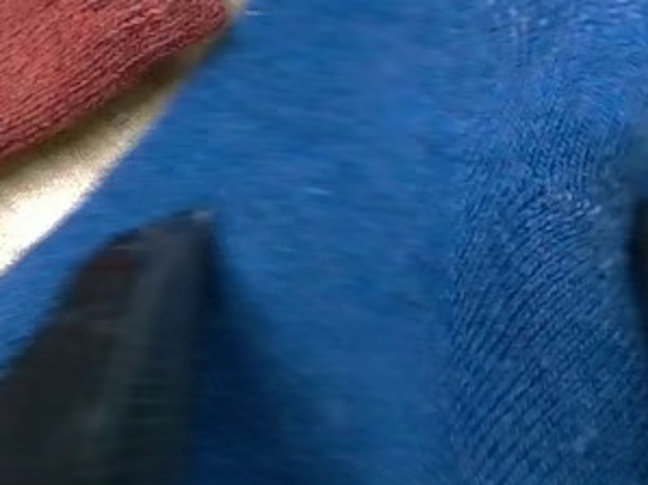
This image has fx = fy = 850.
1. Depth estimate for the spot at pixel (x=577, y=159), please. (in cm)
approximately 9.2 cm
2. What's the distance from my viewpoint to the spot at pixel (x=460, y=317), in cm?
approximately 9.1 cm
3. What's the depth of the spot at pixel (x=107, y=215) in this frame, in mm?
approximately 103 mm
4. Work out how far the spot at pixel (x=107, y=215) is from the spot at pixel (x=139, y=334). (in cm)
approximately 3.3 cm
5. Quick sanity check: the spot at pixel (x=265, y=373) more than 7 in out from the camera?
no
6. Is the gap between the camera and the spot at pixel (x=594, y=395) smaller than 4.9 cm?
no
